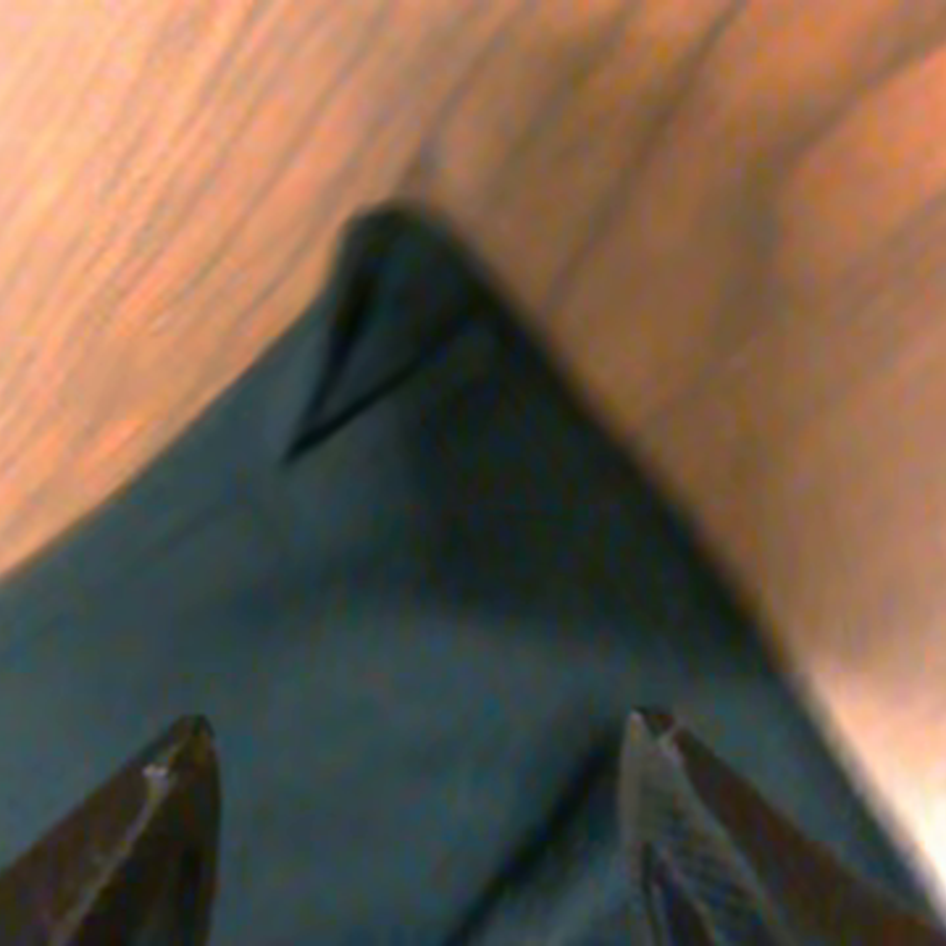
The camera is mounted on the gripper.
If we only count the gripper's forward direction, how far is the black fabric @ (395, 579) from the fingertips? Around 2.4 in forward.
